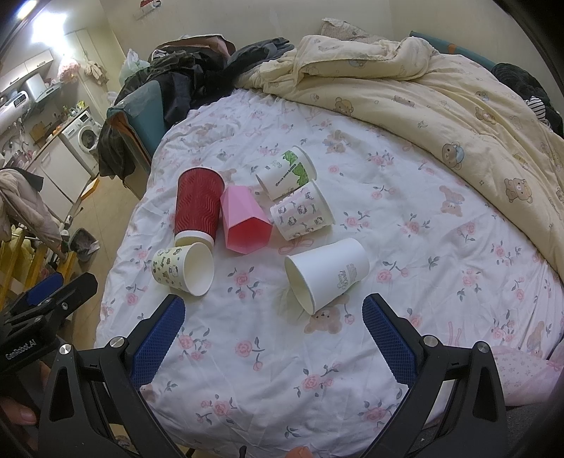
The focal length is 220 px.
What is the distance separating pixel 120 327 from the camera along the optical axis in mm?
248

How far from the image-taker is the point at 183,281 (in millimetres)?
240

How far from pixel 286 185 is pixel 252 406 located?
30.1 cm

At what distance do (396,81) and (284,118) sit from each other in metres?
0.338

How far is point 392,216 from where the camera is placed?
0.289 metres

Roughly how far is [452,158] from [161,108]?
832 millimetres

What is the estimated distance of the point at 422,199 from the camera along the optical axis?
283 mm

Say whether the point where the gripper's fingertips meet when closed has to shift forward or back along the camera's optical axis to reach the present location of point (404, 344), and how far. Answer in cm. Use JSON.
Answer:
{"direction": "back", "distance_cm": 6.7}

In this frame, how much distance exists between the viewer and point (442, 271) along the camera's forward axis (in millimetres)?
216

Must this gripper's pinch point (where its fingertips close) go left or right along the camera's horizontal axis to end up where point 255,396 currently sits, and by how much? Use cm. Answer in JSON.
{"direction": "left", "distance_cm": 2.0}

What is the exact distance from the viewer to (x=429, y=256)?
23.4cm

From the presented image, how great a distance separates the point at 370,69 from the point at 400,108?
0.158 metres

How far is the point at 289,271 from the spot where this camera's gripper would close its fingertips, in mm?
122

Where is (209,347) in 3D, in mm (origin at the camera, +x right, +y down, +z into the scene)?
(-79, 140, 234)

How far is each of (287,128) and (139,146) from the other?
42.4 centimetres

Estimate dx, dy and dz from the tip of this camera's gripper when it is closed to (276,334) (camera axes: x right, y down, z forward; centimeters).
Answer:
(0.3, 8.0, 10.4)

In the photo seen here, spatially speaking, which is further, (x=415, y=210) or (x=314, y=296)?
(x=415, y=210)

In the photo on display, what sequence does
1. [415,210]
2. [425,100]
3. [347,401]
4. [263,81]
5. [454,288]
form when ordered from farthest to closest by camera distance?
[263,81] > [425,100] > [415,210] > [454,288] > [347,401]

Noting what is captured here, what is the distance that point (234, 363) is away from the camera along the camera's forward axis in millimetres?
219

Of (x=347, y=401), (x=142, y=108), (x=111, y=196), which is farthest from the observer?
(x=111, y=196)

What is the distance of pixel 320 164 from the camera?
1.279 ft

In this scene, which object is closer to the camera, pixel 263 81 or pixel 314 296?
pixel 314 296

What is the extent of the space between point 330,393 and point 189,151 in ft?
1.955

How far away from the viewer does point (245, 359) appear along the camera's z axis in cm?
22.0

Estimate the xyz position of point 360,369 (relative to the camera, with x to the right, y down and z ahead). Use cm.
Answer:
(9.1, 14.1, 18.0)

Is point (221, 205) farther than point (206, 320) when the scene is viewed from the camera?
Yes

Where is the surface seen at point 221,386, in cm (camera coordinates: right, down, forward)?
(-6.0, 17.4, 19.9)
